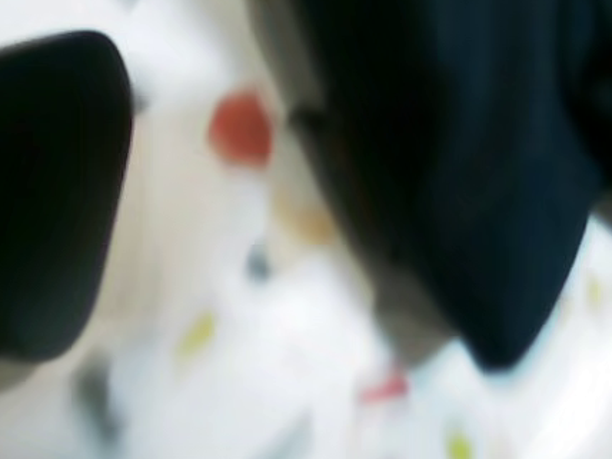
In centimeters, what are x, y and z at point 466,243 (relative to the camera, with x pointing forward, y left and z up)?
(13.8, -2.9, -0.3)

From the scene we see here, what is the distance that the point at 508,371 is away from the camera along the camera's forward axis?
0.161 meters

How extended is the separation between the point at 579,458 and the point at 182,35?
133mm

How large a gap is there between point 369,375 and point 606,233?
69 millimetres

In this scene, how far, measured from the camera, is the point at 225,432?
0.487 feet

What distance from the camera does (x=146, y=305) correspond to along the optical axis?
14.1 centimetres

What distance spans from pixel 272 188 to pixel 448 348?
52 millimetres

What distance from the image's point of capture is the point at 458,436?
17.1 centimetres

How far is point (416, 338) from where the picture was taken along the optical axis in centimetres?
16.2

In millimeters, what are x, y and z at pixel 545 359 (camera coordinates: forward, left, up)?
(181, -56, -31)

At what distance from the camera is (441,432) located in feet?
0.553

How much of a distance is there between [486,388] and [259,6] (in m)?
0.095

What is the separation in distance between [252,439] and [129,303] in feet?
0.112

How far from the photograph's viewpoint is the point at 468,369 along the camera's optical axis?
0.558ft

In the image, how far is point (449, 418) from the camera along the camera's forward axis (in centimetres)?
17.0

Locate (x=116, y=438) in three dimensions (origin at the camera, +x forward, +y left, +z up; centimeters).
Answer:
(14.0, 2.9, -3.3)

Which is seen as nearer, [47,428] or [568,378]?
[47,428]

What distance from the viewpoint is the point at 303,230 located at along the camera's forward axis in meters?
0.151
